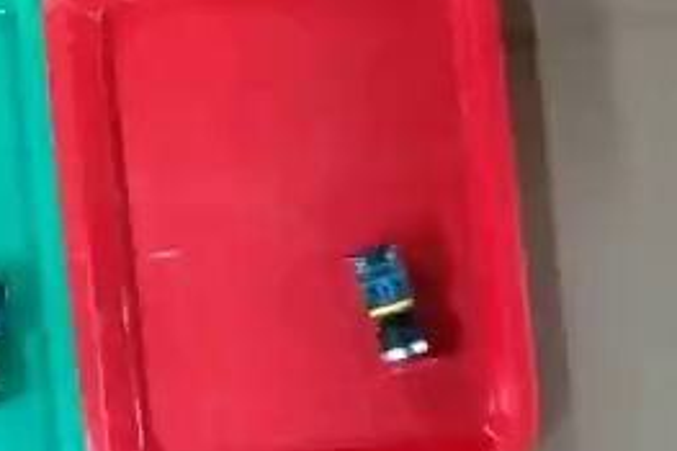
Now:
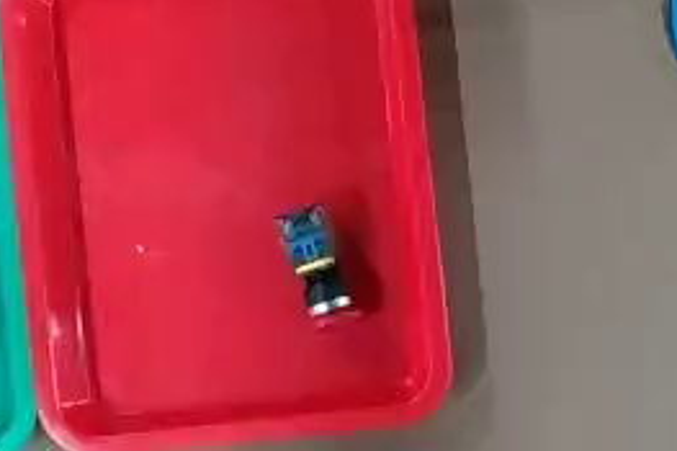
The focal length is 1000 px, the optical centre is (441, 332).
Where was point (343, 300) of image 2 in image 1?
[421, 344]
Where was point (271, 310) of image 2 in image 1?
[339, 354]
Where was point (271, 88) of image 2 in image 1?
[340, 113]
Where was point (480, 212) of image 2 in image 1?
[565, 248]
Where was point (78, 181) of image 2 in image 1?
[129, 212]
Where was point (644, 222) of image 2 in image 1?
out of view
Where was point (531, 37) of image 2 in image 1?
[622, 59]
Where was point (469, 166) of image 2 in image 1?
[555, 198]
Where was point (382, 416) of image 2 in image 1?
out of view
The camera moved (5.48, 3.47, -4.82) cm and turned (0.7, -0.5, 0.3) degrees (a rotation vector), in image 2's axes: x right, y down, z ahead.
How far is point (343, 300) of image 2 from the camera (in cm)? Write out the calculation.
Match in image 1: (421, 344)
Lens distortion: small
Without the rotation = (421, 344) rotated by (-0.7, 0.5, -0.3) degrees = (430, 356)
Shift in x = 430 - 343 = 87 px
Pixels from centre = 430 - 441 = -11 px
Depth = (focal length * move right - pixels from centre * move ahead) / shift = (1000 * 5.48 - (-11) * (-4.82)) / 87 = (5480 - 53.02) / 87 = 5426.98 / 87 = 62.4 cm
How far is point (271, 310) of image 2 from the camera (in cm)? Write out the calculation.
Match in image 1: (339, 354)
Lens distortion: small
Without the rotation = (339, 354) rotated by (-0.7, 0.5, -0.3) degrees = (348, 367)
Shift in x = 348 - 271 = 77 px
Pixels from centre = 348 - 441 = -93 px
Depth = (focal length * move right - pixels from centre * move ahead) / shift = (1000 * 5.48 - (-93) * (-4.82)) / 77 = (5480 - 448.26) / 77 = 5031.74 / 77 = 65.3 cm
